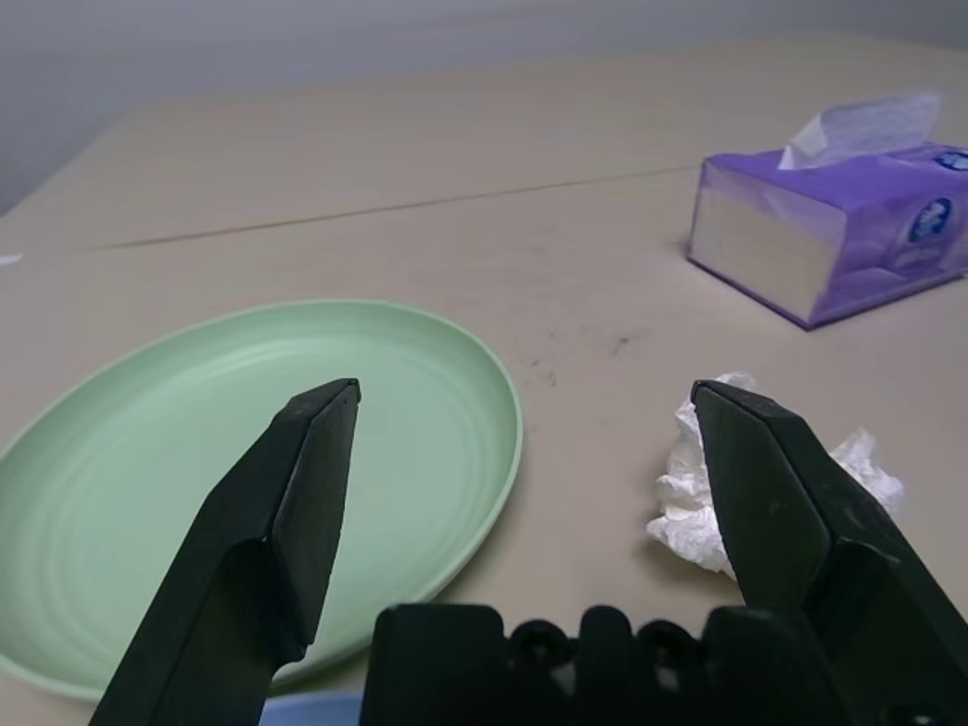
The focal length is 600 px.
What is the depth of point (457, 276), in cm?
37.1
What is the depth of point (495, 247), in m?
0.401
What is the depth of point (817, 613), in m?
0.080
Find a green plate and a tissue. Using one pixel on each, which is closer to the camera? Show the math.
Green plate: at (106, 483), depth ≈ 22.9 cm
Tissue: at (893, 124), depth ≈ 31.3 cm
Comparison: 22.9 < 31.3
Closer to the camera: green plate
